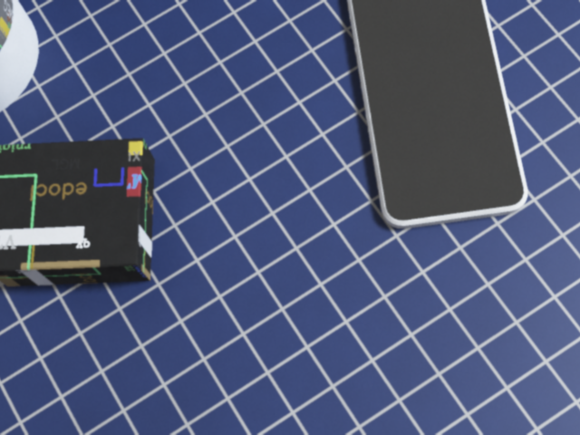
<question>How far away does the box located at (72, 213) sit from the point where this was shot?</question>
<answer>46.3cm</answer>
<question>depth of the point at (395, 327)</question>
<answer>46.0cm</answer>
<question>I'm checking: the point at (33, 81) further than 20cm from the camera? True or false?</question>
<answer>True</answer>
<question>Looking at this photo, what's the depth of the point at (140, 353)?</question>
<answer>46.6cm</answer>
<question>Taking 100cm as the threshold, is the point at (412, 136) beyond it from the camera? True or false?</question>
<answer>False</answer>
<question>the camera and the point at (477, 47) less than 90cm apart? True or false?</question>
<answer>True</answer>
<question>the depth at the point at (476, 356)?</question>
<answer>45.2cm</answer>
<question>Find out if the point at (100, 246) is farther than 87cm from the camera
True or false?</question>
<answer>False</answer>
